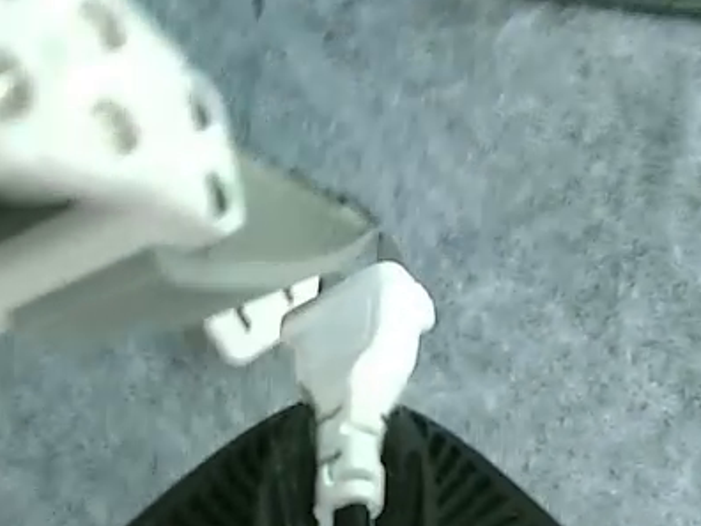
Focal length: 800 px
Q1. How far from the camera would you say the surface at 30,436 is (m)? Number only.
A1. 0.226

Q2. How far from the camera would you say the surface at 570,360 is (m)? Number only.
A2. 0.223

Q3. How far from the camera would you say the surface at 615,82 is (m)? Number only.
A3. 0.224

